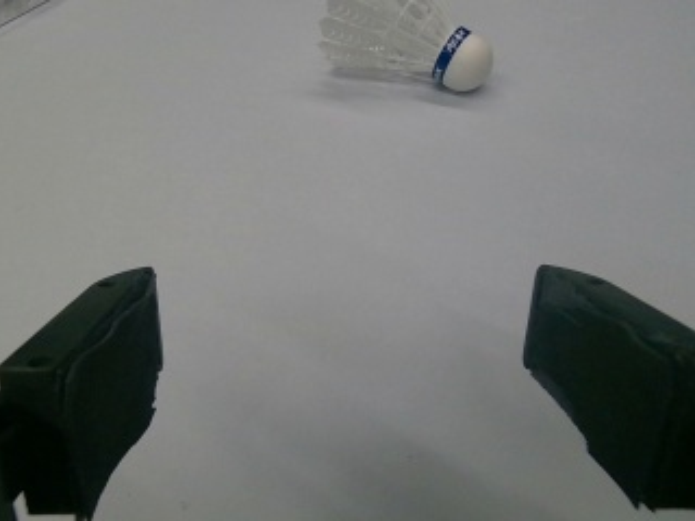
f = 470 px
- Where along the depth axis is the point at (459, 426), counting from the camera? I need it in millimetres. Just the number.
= 134
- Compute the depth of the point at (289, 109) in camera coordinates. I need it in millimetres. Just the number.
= 239
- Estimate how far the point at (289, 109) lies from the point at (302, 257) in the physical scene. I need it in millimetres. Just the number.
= 100
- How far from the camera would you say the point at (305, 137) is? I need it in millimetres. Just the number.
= 222
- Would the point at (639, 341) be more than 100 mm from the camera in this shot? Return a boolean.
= false
